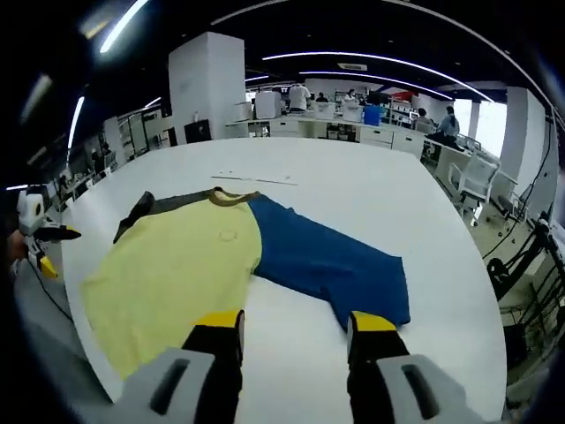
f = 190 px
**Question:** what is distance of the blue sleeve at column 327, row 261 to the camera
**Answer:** About 0.254 m

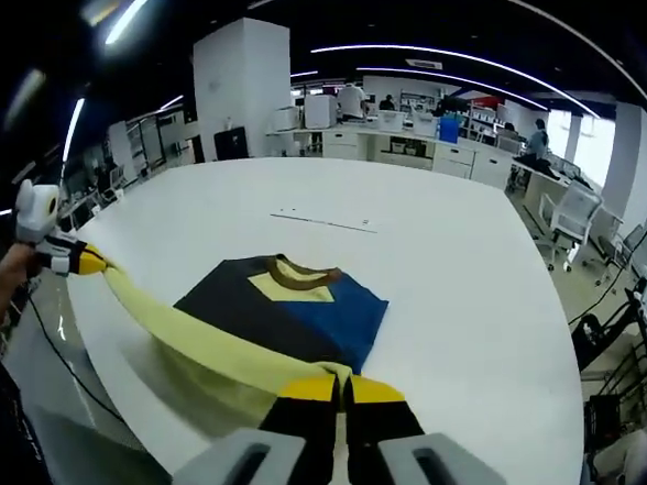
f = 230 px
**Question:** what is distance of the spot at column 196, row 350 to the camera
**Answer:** About 0.147 m

